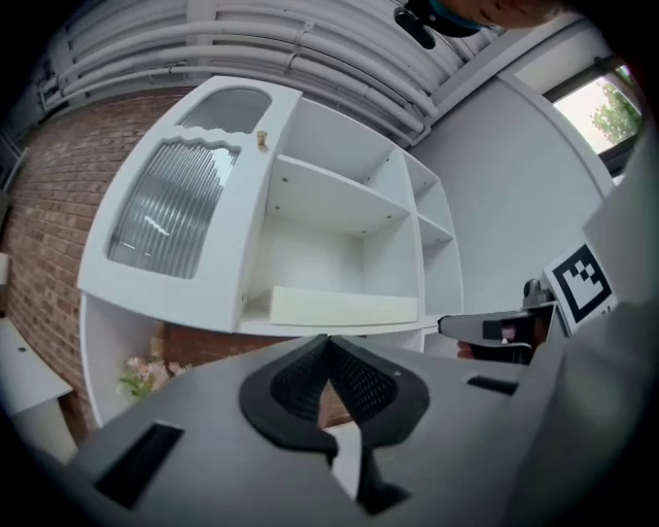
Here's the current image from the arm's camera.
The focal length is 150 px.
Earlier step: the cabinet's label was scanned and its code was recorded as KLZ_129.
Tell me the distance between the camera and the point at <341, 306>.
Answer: Around 26.1 cm.
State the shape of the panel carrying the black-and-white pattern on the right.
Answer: The panel is roughly square.
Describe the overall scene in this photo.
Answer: A wide-angle wrist or hand-held camera looks past dark gripper jaws at a white cabinet with open shelves and a ribbed-glass door. A brick wall is on the left, pale pipes run across the ceiling, and a window is at the upper right. Pink flowers, a black-and-white marker and part of a person's face are also in view.
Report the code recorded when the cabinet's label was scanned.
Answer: The recorded code was KLZ_129.
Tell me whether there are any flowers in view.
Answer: Yes, there are flowers.
